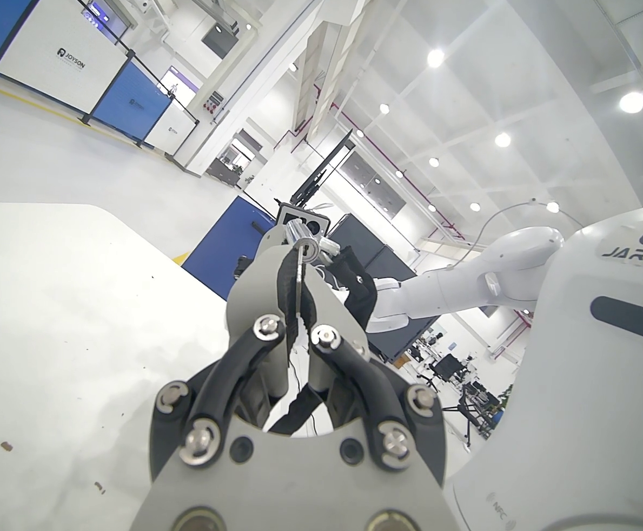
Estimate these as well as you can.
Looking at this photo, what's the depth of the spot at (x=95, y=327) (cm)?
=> approximately 31.4 centimeters
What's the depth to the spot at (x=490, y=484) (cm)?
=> approximately 27.7 centimeters
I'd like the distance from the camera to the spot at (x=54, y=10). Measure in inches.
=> approximately 74.9 inches
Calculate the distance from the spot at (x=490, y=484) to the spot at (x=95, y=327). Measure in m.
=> approximately 0.517 meters
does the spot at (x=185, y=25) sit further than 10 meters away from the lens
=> no
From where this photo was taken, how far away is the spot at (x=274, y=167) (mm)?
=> approximately 7562 millimeters
